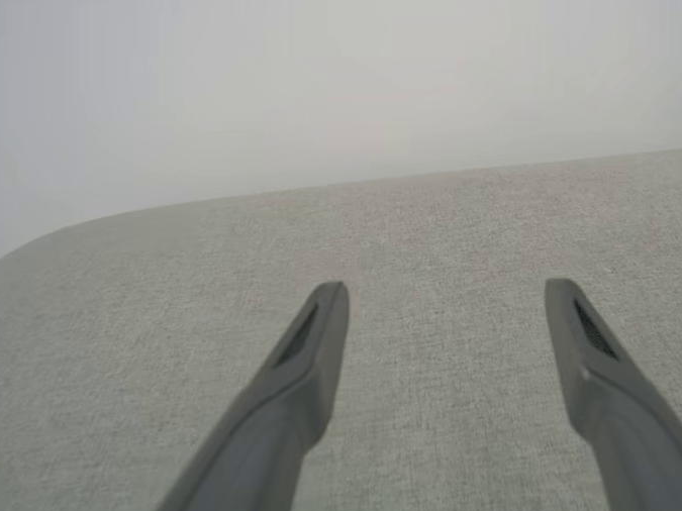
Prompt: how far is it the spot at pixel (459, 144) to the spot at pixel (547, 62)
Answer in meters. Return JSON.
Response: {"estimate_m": 0.136}

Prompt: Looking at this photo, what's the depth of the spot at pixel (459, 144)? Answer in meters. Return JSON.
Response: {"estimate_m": 0.557}

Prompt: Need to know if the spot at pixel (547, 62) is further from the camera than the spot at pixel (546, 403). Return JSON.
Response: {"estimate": true}

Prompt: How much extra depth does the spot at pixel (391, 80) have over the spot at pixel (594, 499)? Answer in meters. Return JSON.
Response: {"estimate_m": 0.361}

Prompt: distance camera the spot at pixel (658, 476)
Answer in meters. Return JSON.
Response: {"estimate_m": 0.059}

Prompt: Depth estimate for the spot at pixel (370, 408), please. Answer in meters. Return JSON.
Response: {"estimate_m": 0.219}

